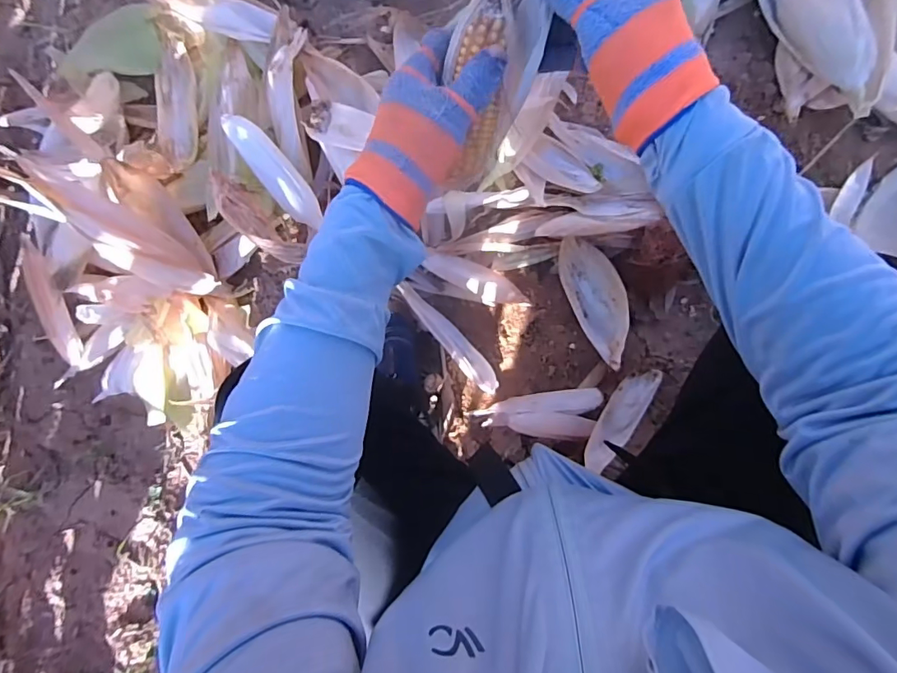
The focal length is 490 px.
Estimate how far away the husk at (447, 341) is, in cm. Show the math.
Edge pixels: (401, 283), (496, 390)
Physical span ≈ 23.8 cm
Span in pixels = √((496 - 401)² + (390 - 283)²) = 143 px
Depth = focal length · physical span / span in pixels = 490 · 23.8 / 143 = 81.6 cm
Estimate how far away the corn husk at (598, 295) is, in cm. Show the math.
Edge pixels: (562, 240), (620, 368)
Physical span ≈ 21.8 cm
Span in pixels = √((620 - 562)² + (368 - 240)²) = 141 px
Depth = focal length · physical span / span in pixels = 490 · 21.8 / 141 = 75.8 cm
